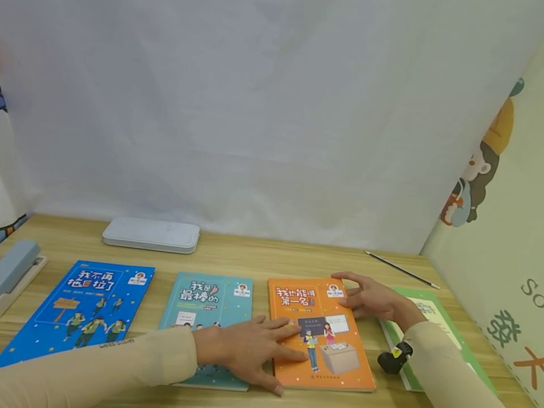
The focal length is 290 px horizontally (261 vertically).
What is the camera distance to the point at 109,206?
0.654 m

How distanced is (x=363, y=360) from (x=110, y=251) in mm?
550

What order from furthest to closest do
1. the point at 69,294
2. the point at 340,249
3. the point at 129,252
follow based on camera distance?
the point at 340,249
the point at 129,252
the point at 69,294

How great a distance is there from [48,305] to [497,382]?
785 mm

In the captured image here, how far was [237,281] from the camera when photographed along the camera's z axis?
0.589 m

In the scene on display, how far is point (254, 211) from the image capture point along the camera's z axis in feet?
2.349

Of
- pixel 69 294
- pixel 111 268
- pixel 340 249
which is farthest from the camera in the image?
pixel 340 249

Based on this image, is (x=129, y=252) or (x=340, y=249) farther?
(x=340, y=249)

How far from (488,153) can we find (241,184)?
0.544m

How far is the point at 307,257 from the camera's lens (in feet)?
2.299

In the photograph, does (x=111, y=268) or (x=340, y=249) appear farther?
(x=340, y=249)

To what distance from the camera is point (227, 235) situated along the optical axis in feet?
2.411

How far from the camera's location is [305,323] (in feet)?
1.754

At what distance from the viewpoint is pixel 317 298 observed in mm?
584

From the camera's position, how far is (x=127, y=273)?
0.550m

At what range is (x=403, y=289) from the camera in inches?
25.64

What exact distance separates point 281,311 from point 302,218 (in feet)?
0.884

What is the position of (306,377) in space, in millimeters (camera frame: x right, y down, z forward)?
(53, 298, 450)

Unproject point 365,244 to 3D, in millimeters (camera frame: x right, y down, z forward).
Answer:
(248, 120, 788)

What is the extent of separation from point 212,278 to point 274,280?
131 mm

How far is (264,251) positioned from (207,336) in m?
0.338

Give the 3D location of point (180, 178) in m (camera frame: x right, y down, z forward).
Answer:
(-0.211, -0.065, 0.654)
